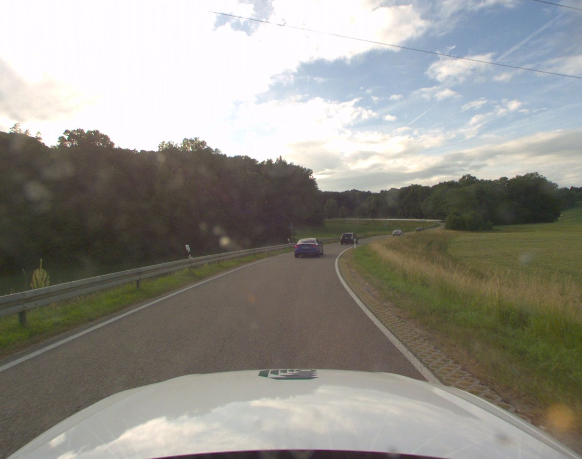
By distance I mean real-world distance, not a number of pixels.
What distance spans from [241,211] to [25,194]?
3647 centimetres

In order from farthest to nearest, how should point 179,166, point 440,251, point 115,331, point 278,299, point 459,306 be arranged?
1. point 179,166
2. point 440,251
3. point 278,299
4. point 459,306
5. point 115,331

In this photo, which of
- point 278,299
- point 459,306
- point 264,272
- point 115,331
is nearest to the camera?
point 115,331

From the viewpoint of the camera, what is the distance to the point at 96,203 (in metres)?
58.0

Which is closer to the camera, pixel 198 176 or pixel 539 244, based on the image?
pixel 539 244

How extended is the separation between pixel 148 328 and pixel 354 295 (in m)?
5.33

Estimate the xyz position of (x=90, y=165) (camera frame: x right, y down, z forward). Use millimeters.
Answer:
(-35683, -11279, 62064)

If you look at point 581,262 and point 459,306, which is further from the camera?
point 581,262

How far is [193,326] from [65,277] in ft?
181

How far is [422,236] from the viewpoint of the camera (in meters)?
75.0

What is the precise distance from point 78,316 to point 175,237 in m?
62.4

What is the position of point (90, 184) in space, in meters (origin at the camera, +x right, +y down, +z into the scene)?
(-34.20, -7.46, 59.35)

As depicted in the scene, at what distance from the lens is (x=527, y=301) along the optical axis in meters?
6.55

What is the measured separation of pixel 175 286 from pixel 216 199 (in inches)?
2343

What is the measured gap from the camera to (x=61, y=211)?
5851 centimetres

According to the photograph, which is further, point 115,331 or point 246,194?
point 246,194

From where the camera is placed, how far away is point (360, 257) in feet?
72.6

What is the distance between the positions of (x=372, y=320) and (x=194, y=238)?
67.7 metres

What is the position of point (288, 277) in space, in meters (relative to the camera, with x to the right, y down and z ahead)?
(-0.12, 1.83, 13.62)

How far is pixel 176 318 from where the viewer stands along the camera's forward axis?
6729mm

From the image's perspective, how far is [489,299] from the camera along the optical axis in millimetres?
7552

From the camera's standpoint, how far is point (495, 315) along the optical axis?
22.3 feet

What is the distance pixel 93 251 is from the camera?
59568 mm
